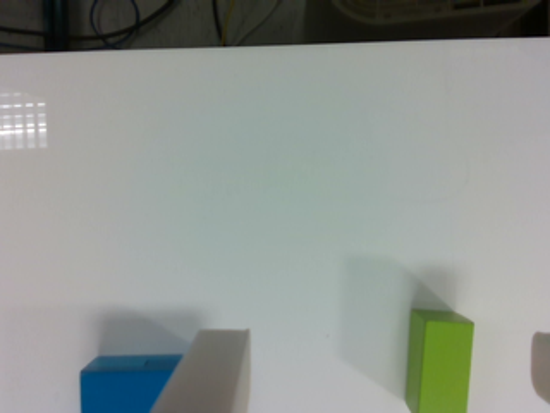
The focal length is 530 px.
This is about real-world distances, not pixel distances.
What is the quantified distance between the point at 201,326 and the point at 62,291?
89 millimetres

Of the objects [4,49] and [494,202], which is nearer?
[494,202]

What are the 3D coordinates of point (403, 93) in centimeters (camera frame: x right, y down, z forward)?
(7.8, -6.9, 32.7)

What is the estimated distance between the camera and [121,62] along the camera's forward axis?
32.7 cm

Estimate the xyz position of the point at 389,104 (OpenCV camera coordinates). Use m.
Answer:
(0.070, -0.063, 0.327)

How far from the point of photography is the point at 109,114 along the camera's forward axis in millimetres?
328

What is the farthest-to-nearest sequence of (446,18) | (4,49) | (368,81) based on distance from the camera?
(4,49) → (446,18) → (368,81)

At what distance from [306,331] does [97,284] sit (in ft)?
0.442

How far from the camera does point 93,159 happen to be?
32.9 centimetres

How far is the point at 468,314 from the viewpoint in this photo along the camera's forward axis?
33.2 centimetres

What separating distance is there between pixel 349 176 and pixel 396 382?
0.437ft

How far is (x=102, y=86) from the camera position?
327 millimetres

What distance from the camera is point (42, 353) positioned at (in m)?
0.334

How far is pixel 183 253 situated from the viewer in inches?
13.02

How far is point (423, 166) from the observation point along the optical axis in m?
0.328

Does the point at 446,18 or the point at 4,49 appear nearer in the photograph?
the point at 446,18

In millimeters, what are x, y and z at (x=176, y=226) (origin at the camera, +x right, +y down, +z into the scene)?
(-63, 13, 330)

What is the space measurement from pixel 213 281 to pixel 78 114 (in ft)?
0.437

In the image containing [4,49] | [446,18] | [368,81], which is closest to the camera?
[368,81]

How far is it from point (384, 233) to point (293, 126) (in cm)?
8.8

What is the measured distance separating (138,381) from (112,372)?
16mm

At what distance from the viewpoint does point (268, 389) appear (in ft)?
1.098

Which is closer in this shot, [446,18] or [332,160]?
[332,160]
